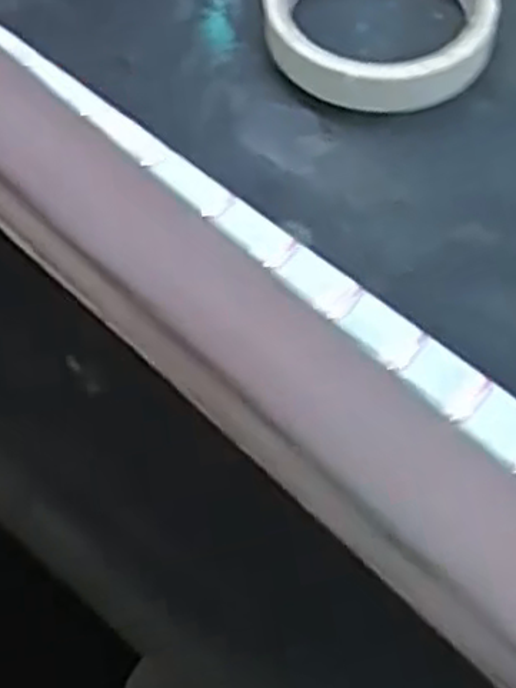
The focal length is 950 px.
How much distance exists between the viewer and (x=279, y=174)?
0.33 metres

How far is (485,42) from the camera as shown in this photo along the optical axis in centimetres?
34.5

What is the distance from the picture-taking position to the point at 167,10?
375 mm

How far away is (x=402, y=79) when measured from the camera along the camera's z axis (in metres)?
0.34

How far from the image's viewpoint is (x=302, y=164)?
334mm

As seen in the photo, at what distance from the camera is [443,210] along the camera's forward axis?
321mm

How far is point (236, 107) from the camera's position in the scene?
0.35 meters

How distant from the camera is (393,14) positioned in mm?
373

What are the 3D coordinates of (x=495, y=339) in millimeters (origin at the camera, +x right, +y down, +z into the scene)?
(75, -2, 301)

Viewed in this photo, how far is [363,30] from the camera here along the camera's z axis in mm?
367
